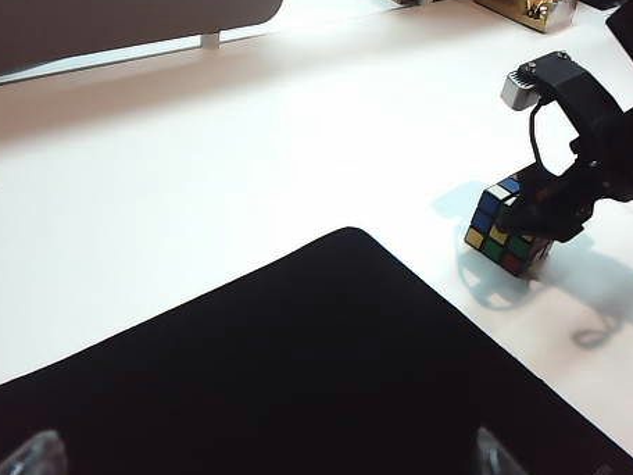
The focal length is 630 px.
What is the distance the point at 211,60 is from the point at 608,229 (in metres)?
0.48

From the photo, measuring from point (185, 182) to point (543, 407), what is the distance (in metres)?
0.35

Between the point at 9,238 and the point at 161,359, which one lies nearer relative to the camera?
the point at 161,359

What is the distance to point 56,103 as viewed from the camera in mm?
630

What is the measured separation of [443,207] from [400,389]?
22.2 cm

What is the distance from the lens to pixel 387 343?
0.46 meters

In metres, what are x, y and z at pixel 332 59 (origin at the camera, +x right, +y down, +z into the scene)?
(0.021, -0.231, 0.804)

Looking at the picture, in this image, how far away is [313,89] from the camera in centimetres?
73.5

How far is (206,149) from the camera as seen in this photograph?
2.008ft

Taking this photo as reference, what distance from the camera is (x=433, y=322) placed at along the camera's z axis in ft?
1.59

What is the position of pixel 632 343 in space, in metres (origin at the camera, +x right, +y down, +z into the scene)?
(0.251, 0.084, 0.506)

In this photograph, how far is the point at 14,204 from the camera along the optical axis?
0.52 m

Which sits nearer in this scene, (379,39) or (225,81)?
(225,81)

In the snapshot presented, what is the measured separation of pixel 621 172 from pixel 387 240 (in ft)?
0.64

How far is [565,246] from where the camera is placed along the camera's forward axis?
0.58 meters

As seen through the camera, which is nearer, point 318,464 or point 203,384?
point 318,464

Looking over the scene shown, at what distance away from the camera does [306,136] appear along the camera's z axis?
657mm

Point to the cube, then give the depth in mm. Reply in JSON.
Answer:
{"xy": [501, 235], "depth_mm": 535}
